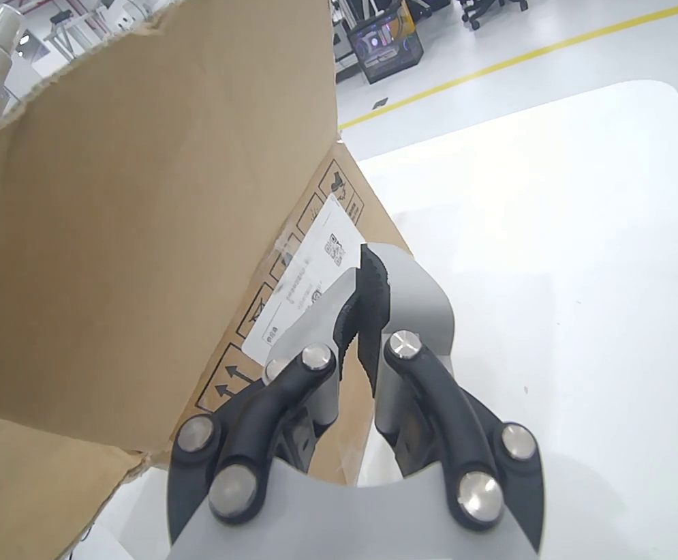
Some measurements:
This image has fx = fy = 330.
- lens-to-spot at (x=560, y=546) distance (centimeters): 15.7
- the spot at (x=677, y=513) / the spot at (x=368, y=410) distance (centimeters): 18.6
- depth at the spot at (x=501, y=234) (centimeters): 29.6
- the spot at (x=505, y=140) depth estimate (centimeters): 36.7
